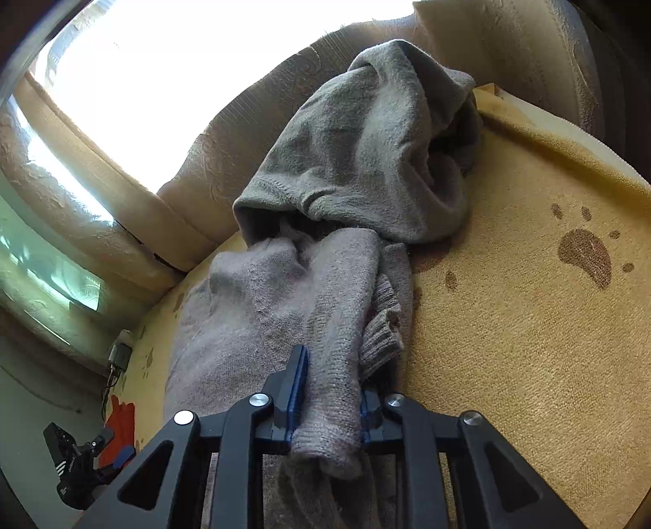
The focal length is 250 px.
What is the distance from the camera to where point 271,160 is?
0.725 feet

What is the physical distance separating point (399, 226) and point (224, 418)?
15.1cm

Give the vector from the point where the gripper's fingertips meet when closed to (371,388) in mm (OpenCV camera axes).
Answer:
(16, 4, -36)

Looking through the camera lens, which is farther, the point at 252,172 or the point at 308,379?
the point at 252,172

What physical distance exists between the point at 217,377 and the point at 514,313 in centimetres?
17.4

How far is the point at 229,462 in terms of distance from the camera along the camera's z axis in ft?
0.163

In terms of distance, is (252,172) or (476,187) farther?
(252,172)

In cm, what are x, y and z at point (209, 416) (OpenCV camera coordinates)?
(-4.2, 4.6, 7.2)

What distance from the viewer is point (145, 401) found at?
312mm

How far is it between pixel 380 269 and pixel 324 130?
132mm

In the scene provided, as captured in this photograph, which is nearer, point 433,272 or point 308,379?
point 308,379

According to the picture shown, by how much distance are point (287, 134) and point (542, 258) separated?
0.762 feet

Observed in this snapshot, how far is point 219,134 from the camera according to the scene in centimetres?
27.8

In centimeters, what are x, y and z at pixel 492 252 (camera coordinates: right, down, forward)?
(10.1, -2.1, 13.0)

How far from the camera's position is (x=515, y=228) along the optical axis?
12.6cm

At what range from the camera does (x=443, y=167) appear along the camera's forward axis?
15.3 cm

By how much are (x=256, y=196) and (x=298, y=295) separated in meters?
0.111

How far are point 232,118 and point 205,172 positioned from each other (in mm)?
89

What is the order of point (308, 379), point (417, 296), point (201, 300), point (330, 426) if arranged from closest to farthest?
point (330, 426)
point (308, 379)
point (417, 296)
point (201, 300)

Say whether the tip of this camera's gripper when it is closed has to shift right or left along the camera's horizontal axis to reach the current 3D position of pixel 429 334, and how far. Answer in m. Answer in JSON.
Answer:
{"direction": "right", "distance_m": 0.055}

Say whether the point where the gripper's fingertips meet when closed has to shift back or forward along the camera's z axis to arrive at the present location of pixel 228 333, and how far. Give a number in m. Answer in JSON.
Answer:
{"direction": "forward", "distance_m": 0.028}

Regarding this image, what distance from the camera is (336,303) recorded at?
12.0 cm

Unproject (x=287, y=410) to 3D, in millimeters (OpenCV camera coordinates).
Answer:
(-14, 41, 75)

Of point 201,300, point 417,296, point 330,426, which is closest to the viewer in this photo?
point 330,426

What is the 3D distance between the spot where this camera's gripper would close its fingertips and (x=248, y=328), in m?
0.056

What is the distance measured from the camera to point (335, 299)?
0.402ft

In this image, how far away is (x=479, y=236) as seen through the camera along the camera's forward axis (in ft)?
0.461
